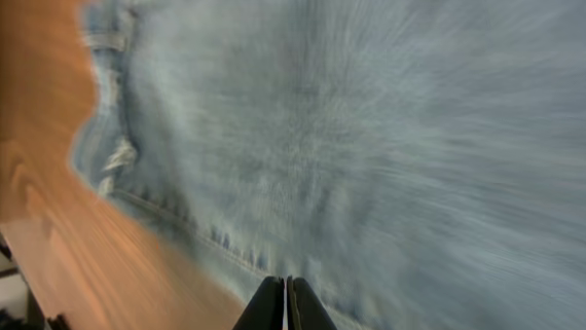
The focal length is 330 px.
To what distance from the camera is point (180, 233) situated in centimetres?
26.5

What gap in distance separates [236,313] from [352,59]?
0.594 feet

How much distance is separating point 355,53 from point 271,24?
0.199 feet

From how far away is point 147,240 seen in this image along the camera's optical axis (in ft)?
0.985

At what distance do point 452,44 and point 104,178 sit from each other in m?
0.305

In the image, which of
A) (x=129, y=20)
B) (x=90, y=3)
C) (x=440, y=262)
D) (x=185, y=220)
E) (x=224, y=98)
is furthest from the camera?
(x=90, y=3)

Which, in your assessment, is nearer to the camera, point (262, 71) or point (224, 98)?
point (262, 71)

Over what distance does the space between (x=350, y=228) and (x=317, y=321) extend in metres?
0.110

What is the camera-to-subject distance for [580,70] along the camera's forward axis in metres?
0.115

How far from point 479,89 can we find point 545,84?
2.1 centimetres

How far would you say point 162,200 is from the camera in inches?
10.87

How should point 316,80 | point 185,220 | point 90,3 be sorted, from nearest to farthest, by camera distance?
point 316,80 → point 185,220 → point 90,3

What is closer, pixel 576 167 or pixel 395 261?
pixel 576 167

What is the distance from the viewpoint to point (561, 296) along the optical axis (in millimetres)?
121

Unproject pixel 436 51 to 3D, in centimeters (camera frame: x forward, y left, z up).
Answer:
(14.3, -6.1, 4.8)

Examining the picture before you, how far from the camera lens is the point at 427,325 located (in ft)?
0.492

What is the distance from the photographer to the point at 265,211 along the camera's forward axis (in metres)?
0.207

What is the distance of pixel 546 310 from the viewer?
12.3 cm

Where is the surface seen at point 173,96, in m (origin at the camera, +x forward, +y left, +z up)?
(0.261, 0.095, 0.054)

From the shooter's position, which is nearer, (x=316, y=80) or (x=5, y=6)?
(x=316, y=80)

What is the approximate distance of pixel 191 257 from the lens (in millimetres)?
258

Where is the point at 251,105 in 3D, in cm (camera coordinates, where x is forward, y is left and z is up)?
(21.1, 2.6, 3.8)

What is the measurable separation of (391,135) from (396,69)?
0.030m
